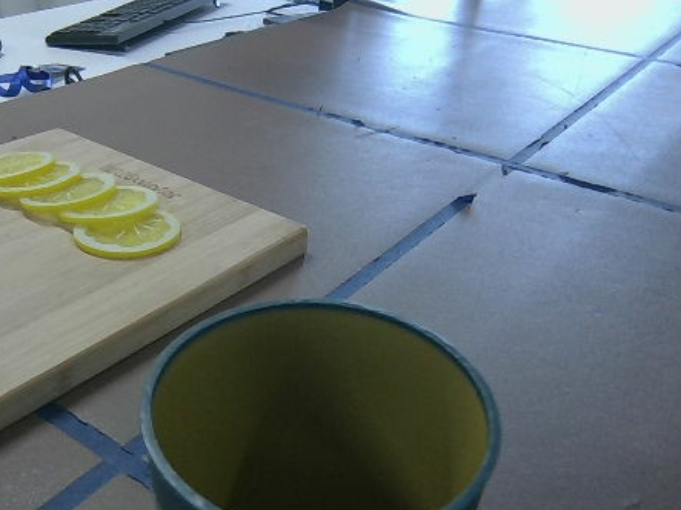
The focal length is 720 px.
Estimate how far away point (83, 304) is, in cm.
34.1
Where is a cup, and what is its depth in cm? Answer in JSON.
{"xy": [322, 435], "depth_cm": 21.7}
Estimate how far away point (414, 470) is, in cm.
20.3
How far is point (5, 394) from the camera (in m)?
0.287
